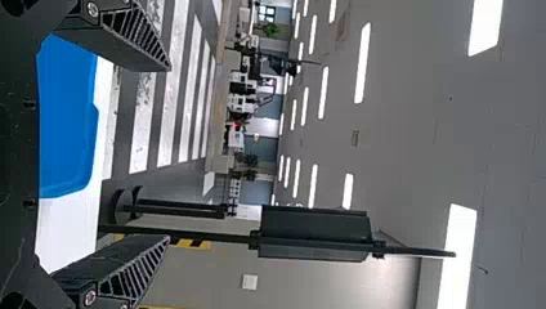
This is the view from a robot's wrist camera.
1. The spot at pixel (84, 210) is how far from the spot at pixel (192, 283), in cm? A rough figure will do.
about 203cm
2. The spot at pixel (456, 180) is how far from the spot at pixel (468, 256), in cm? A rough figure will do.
about 56cm
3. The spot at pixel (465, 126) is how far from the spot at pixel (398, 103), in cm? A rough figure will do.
about 108cm
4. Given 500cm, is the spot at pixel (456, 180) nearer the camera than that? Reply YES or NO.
YES
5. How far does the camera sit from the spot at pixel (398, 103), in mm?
about 3148mm
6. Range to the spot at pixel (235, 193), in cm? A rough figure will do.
about 909cm
